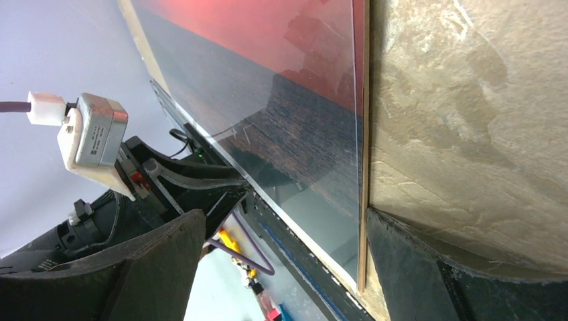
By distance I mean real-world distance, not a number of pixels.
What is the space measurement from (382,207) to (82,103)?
19.6 centimetres

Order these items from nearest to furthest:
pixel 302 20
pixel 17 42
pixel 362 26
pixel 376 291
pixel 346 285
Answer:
pixel 362 26
pixel 302 20
pixel 376 291
pixel 346 285
pixel 17 42

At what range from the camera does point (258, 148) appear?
248mm

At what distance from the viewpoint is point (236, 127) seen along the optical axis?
27.0cm

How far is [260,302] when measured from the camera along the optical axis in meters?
0.803

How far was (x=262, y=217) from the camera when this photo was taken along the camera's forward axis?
0.378 meters

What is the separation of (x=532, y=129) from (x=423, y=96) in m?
0.030

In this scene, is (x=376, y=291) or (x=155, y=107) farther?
(x=155, y=107)

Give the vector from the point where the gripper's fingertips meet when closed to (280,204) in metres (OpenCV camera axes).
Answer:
(-0.007, 0.012, 0.130)

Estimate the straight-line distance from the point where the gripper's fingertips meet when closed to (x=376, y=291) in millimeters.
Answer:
96

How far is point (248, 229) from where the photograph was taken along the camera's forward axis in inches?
19.98

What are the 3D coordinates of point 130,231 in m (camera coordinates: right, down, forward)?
(-0.132, 0.056, 0.239)

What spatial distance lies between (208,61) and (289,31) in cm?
13.8

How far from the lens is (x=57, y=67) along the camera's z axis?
0.516 meters

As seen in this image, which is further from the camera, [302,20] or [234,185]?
[234,185]

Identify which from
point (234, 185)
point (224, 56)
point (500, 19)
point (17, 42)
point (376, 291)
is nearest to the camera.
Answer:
point (500, 19)

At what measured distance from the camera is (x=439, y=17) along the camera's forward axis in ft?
0.249

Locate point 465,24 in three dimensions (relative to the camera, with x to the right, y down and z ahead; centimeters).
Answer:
(4.4, -3.5, 7.2)

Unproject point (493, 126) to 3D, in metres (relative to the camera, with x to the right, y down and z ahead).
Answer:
(0.056, -0.010, 0.078)

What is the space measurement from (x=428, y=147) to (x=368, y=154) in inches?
1.27

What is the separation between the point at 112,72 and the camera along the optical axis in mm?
571

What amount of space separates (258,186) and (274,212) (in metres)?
0.041

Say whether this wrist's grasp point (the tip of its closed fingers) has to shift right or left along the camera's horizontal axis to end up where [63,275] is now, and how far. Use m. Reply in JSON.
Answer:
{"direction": "left", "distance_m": 0.045}

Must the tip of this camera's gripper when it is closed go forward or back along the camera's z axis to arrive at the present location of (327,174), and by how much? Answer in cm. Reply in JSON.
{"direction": "forward", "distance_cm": 1.9}

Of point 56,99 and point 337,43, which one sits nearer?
point 337,43

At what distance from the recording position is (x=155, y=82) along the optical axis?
61.3cm

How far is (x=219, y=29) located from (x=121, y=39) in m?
0.472
